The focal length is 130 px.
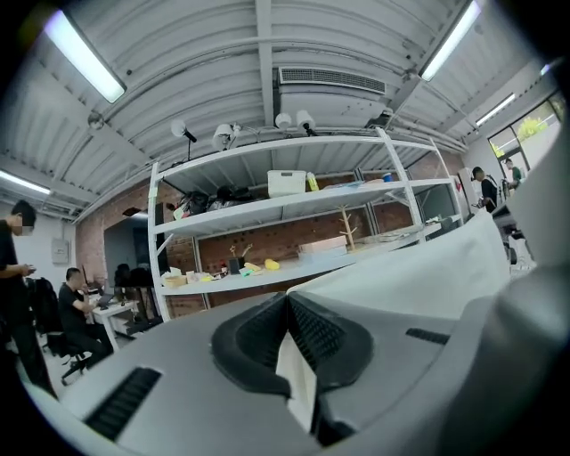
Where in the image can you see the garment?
[419,277]

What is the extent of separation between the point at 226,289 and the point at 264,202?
1.714 ft

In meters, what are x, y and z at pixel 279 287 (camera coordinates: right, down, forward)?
(-0.064, 0.607, 1.307)

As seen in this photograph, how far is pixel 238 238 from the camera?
134.2 centimetres

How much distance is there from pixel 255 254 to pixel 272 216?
467 millimetres

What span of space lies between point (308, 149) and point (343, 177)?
2.417 ft

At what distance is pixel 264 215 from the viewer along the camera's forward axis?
1030mm

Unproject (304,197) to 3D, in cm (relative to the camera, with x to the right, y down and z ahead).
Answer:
(10.9, -17.8, 77.1)

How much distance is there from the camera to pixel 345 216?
2.892 ft

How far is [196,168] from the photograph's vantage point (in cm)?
85.2

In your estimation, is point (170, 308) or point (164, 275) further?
point (170, 308)

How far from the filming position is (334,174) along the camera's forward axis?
143.0 cm

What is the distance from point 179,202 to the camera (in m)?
0.851

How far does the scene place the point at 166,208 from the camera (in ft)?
4.421

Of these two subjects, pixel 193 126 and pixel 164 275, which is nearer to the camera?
pixel 164 275

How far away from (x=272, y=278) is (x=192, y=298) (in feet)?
4.033

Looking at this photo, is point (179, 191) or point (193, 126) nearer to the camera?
point (179, 191)

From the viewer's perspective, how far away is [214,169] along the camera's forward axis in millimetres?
934
